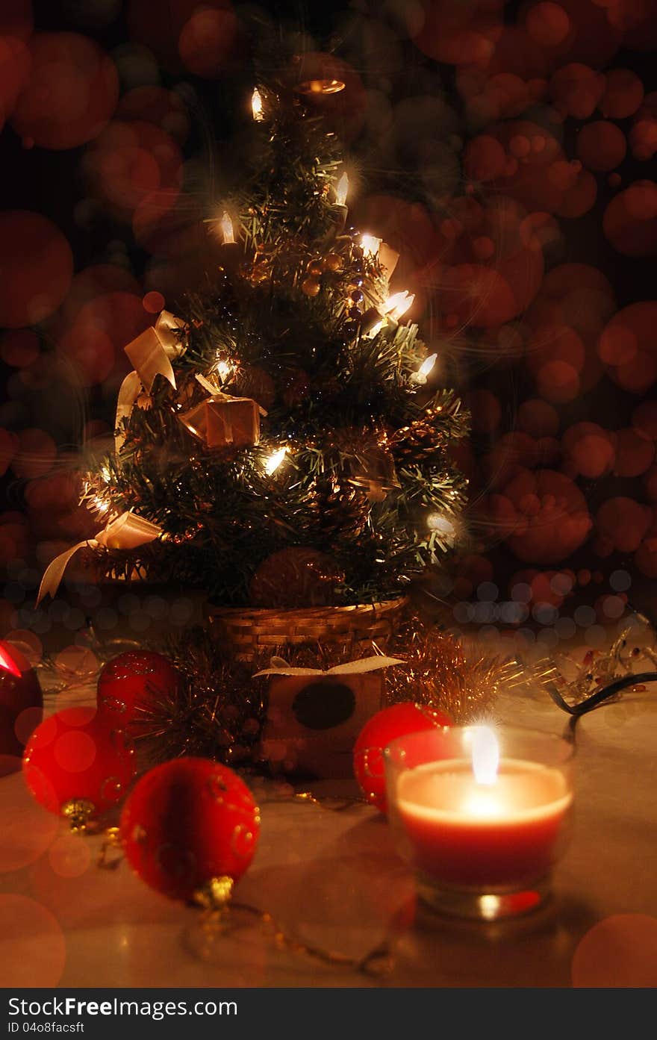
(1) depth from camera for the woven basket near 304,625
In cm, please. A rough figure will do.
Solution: The camera is 77 cm from the woven basket near 304,625.
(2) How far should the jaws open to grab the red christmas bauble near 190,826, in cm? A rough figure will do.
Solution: Best guess: 6 cm.
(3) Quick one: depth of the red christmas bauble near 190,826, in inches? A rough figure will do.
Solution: Around 23 in.
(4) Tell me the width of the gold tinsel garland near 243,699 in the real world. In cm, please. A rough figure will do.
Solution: About 7 cm across.
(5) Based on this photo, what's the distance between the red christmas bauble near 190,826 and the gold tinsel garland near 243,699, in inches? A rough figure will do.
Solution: Roughly 7 in.
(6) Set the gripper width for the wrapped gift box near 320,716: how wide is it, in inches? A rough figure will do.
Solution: I'd estimate 2 in.
